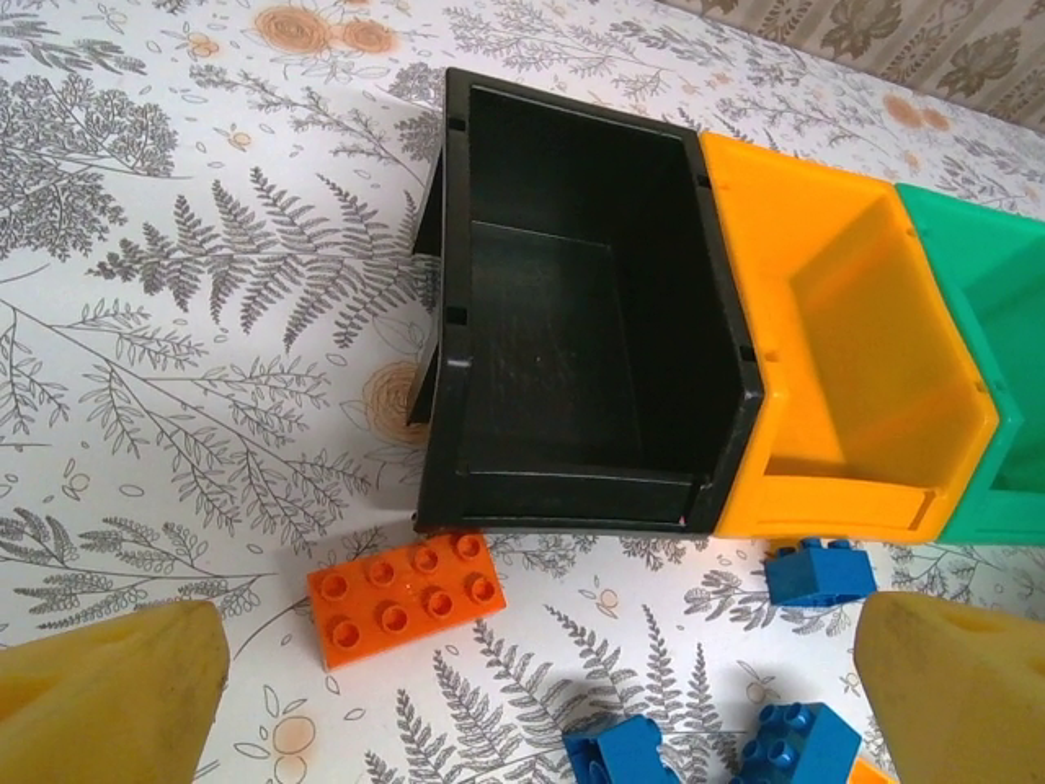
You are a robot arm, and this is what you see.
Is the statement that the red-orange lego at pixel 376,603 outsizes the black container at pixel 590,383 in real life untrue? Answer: yes
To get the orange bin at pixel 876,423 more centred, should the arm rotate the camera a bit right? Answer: yes
